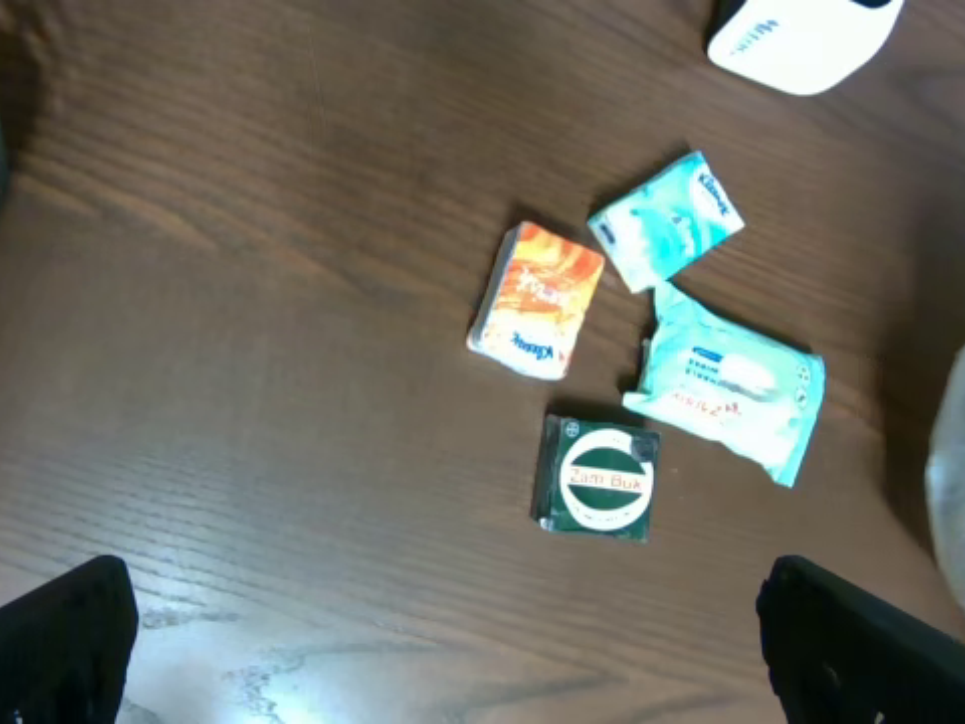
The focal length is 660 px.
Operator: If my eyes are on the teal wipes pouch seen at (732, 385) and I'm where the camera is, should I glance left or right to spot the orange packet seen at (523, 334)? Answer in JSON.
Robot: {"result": "left"}
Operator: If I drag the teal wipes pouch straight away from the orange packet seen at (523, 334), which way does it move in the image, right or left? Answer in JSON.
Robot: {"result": "right"}
